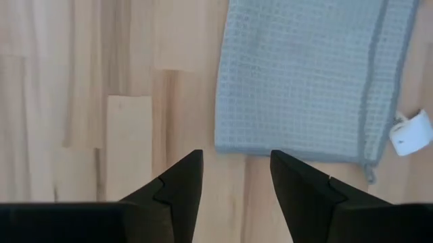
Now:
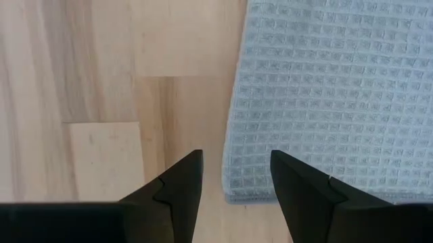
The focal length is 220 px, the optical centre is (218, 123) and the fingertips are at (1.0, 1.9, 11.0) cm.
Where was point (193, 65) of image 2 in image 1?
[190, 63]
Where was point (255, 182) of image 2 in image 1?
[237, 140]
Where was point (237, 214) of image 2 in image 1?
[222, 160]
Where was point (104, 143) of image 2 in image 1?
[128, 112]
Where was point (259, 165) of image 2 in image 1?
[239, 128]
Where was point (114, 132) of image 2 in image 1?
[135, 103]
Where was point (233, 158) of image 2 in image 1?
[221, 122]
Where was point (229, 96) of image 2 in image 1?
[214, 84]
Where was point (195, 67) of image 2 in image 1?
[192, 64]
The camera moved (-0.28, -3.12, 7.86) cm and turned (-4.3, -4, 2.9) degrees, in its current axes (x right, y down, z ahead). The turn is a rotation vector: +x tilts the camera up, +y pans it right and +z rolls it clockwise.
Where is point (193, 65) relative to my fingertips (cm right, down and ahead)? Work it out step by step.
Match in image 1: (190, 63)
Lens distortion: small, but the parallax is too slight for a reliable depth
Depth ≈ 12.3 cm
Right of the camera = (x - centre x) * depth / focal length = (193 - 218) * 12.3 / 220 = -1.4 cm
Down from the camera = (y - centre y) * depth / focal length = (65 - 123) * 12.3 / 220 = -3.2 cm
From the fingertips = (right, down, depth) - fingertips = (-1.4, -3.2, 12.3) - (1.0, 1.9, 11.0) = (-2.4, -5.1, 1.3) cm
Between the fingers? no
